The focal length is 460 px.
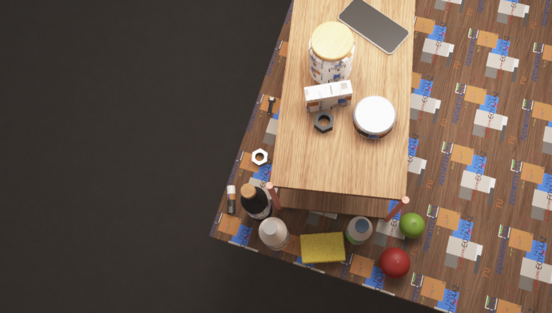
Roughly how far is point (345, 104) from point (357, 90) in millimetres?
46

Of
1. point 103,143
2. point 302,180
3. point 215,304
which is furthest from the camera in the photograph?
point 103,143

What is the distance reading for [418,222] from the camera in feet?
3.503

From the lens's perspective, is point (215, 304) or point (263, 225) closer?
point (263, 225)

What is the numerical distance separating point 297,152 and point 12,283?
1.480 m

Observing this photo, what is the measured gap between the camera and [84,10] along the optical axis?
2147 mm

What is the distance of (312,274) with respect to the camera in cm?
171.7

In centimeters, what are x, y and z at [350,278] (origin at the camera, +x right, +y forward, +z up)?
(17.9, 109.6, -29.4)

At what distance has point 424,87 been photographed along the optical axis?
4.006ft

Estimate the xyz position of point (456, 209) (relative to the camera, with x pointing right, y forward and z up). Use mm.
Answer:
(445, 1122, -131)

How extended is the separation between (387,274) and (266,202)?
0.324 metres

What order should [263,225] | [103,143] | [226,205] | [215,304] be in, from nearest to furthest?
[263,225] < [226,205] < [215,304] < [103,143]

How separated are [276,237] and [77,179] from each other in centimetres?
124.3

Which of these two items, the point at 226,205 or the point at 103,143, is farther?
the point at 103,143

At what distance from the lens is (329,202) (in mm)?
1136

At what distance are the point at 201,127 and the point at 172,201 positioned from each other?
333mm

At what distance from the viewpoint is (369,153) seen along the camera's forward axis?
0.926 meters

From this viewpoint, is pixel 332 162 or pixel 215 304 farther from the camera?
pixel 215 304

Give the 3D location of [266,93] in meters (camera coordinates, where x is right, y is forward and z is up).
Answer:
(-0.026, 1.254, 0.173)

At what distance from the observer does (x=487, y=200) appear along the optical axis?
1.122 meters

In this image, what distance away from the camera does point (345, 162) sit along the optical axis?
0.925 m

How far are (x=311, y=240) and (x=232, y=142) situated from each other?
887 mm

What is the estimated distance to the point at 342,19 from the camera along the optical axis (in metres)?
1.010
